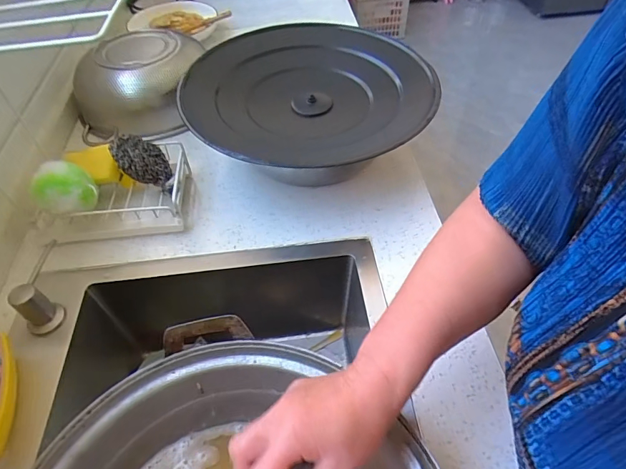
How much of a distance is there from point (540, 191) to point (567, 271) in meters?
0.059

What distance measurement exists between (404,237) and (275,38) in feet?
1.344

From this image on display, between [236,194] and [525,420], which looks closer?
[525,420]

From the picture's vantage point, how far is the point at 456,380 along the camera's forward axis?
422mm

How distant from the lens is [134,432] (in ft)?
1.363

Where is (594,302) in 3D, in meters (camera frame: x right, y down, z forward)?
(0.160, 0.038, 0.231)

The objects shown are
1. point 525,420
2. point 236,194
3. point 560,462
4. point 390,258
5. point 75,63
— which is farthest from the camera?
point 75,63

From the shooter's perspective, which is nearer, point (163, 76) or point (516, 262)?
point (516, 262)

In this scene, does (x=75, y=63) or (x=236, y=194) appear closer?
(x=236, y=194)

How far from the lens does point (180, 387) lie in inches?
16.75

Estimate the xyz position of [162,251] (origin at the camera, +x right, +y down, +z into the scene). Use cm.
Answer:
(-20.3, 2.3, 54.9)

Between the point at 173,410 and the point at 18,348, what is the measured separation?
0.210 meters

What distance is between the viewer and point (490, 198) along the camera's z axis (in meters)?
0.321

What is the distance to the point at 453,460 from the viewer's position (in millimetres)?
376

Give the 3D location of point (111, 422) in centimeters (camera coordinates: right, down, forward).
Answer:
(-20.0, 18.6, 40.3)

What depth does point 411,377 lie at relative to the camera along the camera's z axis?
11.80 inches

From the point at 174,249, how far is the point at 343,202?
0.803ft

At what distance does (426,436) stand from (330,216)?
0.981 ft

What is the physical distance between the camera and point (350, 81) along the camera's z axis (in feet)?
2.146

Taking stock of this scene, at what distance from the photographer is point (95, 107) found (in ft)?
2.235

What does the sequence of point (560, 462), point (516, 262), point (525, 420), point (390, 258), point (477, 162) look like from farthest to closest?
point (477, 162) > point (390, 258) > point (516, 262) > point (525, 420) > point (560, 462)

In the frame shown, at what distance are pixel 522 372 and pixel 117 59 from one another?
823 millimetres

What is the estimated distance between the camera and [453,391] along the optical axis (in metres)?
0.415
